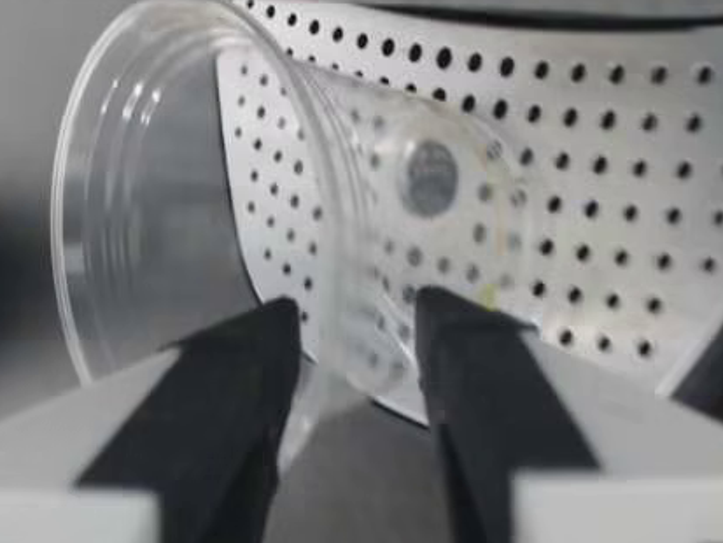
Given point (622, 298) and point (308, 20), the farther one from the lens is point (308, 20).
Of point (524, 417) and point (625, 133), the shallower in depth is point (524, 417).
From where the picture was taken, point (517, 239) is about 232 millimetres away.
